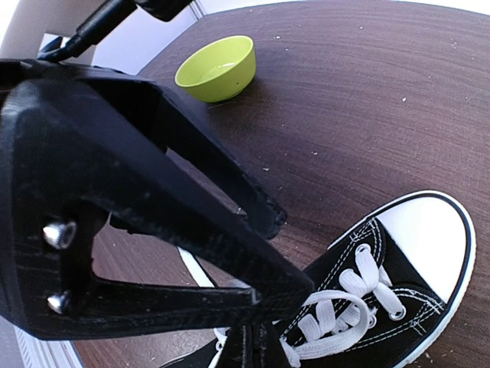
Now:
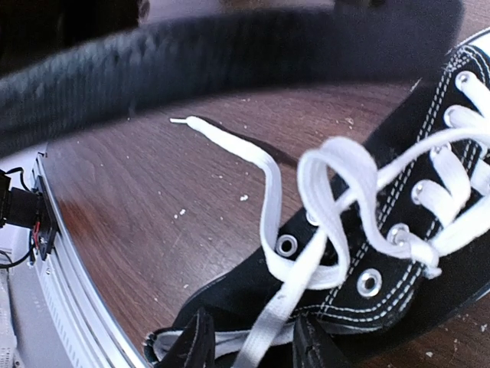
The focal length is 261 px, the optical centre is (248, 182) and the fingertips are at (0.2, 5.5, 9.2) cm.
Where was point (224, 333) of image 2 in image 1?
out of view
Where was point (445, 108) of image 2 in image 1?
[343, 269]
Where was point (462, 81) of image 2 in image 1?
[359, 251]
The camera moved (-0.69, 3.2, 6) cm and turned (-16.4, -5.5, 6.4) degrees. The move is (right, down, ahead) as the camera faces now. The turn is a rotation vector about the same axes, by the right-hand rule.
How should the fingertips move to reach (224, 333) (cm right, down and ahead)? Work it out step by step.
Same point in image 1: out of view, so can't triangulate
Depth by eye ≈ 9.6 cm
Right of the camera ≈ -1.0 cm
Down from the camera ≈ 6.3 cm
Offset = (right, down, depth) - fingertips = (-1.0, 6.3, 9.6) - (0.2, 5.5, 9.2) = (-1.2, 0.8, 0.4) cm
Between the fingers? yes
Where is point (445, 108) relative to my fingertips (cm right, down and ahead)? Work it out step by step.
Same point in image 1: (343, 269)
Lens distortion: too large to triangulate
Depth by eye ≈ 7.8 cm
Right of the camera ≈ 7.6 cm
Down from the camera ≈ -2.9 cm
Offset = (right, down, depth) - fingertips = (7.6, -2.9, 7.8) - (0.2, 5.5, 9.2) = (7.4, -8.4, -1.4) cm
Between the fingers? no
